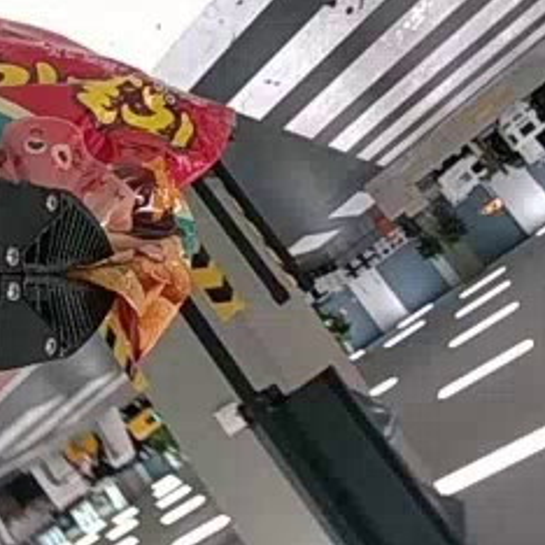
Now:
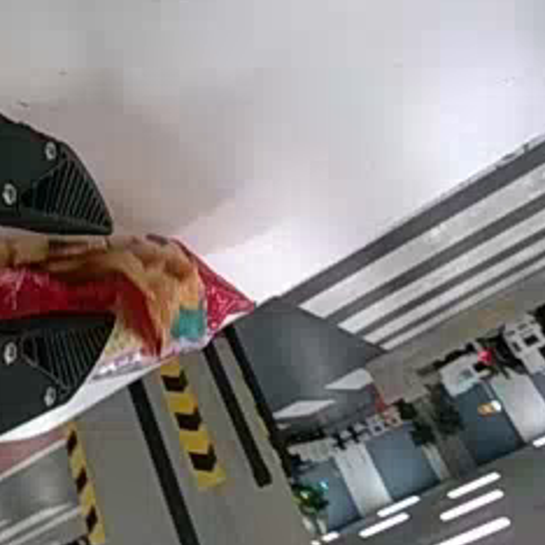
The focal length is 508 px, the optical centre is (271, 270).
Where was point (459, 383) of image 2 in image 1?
[459, 187]
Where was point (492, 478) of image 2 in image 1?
[499, 272]
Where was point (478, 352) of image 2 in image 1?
[475, 153]
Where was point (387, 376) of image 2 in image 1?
[387, 191]
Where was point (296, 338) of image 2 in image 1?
[289, 168]
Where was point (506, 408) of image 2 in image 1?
[507, 206]
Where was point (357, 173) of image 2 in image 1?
out of view
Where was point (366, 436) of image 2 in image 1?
[376, 260]
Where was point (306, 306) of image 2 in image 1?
[291, 127]
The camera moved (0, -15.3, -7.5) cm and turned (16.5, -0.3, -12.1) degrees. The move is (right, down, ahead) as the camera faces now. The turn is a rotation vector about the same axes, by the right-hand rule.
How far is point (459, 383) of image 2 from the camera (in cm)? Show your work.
In image 1: (459, 187)
Lens distortion: small
Without the rotation = (459, 187) rotated by (-16.5, 0.3, 12.1) degrees = (461, 375)
Shift in y = 375 - 383 = -8 px, too small to triangulate
Depth ≈ 881.9 cm
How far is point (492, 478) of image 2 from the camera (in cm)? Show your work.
In image 1: (499, 272)
Lens distortion: small
Without the rotation = (499, 272) rotated by (-16.5, 0.3, 12.1) degrees = (494, 474)
Shift in y = 474 - 478 = -4 px, too small to triangulate
Depth ≈ 1083.9 cm
